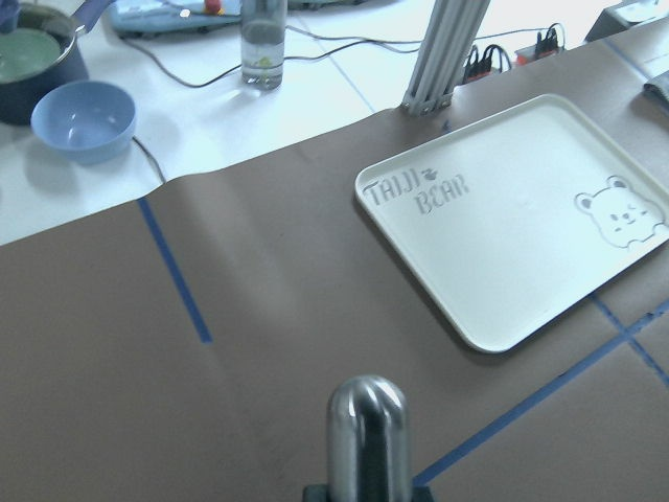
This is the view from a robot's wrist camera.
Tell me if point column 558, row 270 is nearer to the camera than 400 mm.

No.

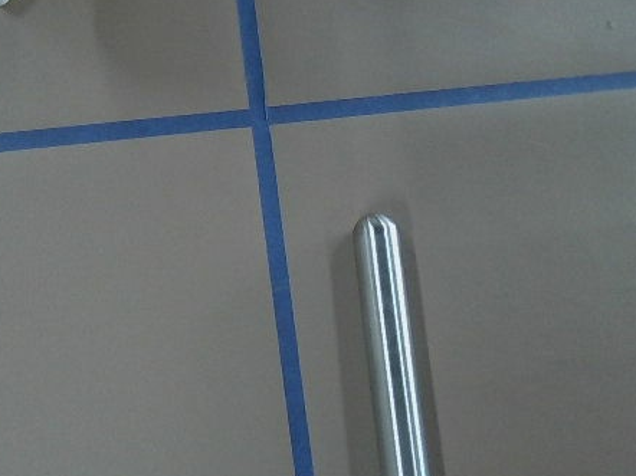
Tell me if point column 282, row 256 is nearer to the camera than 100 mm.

No.

